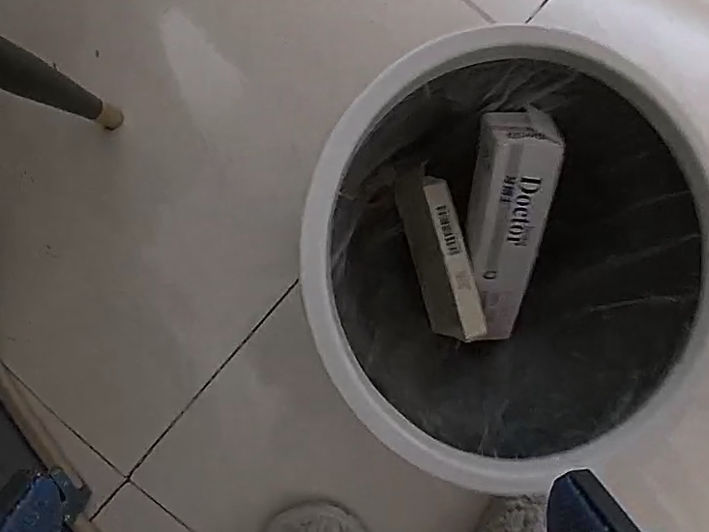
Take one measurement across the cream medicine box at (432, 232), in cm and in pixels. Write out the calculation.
True size ~ 13.4 cm
Endpoints: (414, 167), (464, 342)
Apparent size = sqrt((464 - 414)**2 + (342 - 167)**2) = 182 px
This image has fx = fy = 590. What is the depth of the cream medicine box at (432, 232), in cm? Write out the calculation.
Distance from the camera = focal length * true size / apparent size = 590 * 13.4 / 182 = 43.4 cm
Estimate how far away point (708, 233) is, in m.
0.281
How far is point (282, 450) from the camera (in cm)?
57.2
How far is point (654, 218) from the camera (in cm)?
32.1
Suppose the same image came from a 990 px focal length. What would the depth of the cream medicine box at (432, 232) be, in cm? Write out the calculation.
Distance from the camera = focal length * true size / apparent size = 990 * 13.4 / 182 = 72.9 cm
